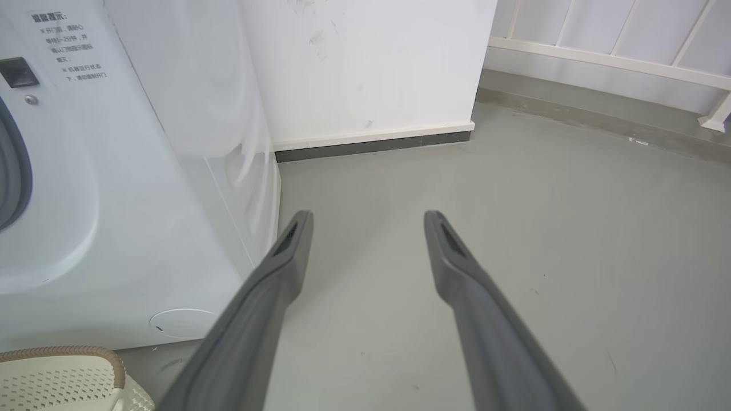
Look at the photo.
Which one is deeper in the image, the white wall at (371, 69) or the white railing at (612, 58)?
It's the white railing.
